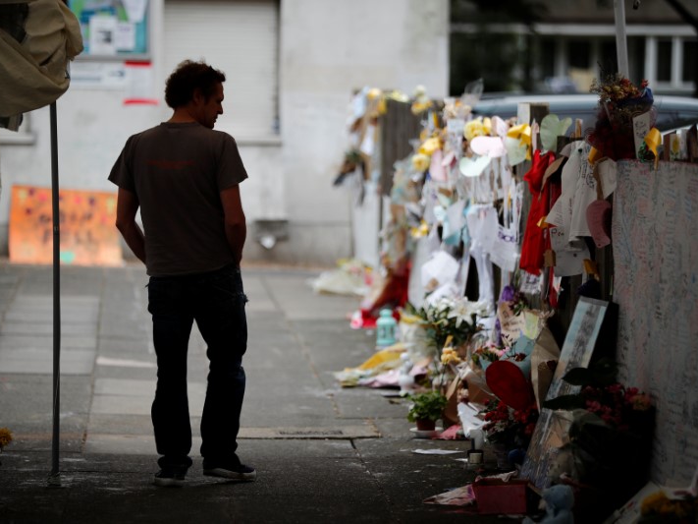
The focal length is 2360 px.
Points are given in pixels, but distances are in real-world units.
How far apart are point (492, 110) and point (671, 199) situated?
11.8 m

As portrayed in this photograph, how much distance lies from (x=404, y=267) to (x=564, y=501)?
13.0 metres

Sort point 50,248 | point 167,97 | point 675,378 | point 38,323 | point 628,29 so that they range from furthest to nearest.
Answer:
point 628,29 → point 50,248 → point 38,323 → point 167,97 → point 675,378

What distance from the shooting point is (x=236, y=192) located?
35.2ft

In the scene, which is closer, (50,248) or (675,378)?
(675,378)

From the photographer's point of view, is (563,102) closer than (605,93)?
No

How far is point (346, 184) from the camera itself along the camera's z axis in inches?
1199

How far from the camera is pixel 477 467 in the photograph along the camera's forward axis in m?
12.0

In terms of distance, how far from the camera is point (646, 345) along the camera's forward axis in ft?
32.9

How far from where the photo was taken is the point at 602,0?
39412mm

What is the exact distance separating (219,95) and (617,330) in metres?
2.15

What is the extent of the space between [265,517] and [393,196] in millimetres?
11844

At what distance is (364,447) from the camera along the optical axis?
1348 centimetres

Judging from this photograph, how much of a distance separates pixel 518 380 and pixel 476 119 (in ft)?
15.2

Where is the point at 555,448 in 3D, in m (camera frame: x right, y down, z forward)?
(0.91, 0.82, 10.40)

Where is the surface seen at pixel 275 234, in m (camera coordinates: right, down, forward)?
(-1.01, -0.38, 32.31)

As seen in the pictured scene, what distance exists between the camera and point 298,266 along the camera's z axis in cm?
3228

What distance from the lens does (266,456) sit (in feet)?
42.4

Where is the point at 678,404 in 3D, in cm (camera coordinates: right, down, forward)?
(129, 56, 925)

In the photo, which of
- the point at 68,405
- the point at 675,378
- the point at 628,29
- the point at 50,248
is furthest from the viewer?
the point at 628,29

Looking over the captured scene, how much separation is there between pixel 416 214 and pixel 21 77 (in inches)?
410

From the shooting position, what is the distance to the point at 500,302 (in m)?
14.7

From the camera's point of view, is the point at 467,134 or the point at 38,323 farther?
the point at 38,323
